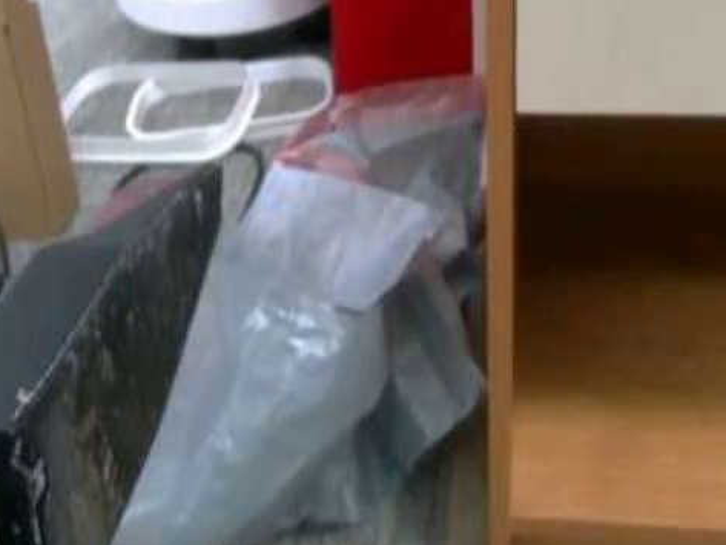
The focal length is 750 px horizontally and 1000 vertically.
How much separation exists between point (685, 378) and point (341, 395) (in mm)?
239

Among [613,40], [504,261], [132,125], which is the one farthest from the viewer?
[132,125]

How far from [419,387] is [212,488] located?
0.15 metres

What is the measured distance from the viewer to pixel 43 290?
0.10 metres

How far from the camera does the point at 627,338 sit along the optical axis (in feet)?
1.75

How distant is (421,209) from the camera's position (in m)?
0.55

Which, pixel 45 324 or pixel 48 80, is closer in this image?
pixel 45 324

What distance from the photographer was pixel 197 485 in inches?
17.73

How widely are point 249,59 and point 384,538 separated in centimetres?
62.2

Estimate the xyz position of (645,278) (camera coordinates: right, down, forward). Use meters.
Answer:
(0.224, 0.004, 0.575)

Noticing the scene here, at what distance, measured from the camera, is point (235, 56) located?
102.1 cm

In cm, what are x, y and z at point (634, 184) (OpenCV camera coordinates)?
(24.9, -6.0, 65.8)

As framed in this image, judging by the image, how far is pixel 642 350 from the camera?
0.53 meters

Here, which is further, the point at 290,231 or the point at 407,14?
the point at 407,14

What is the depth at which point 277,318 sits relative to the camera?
0.45 meters

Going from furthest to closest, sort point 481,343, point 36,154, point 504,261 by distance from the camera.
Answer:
point 36,154
point 481,343
point 504,261

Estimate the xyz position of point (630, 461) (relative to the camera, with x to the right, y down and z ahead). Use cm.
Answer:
(16.9, 8.9, 46.7)

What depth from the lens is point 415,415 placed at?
0.53 meters

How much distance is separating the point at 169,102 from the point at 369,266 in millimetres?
509

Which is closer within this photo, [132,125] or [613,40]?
[613,40]

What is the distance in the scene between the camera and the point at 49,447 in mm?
87

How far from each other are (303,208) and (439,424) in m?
0.17

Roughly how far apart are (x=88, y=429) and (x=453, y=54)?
29.51 inches
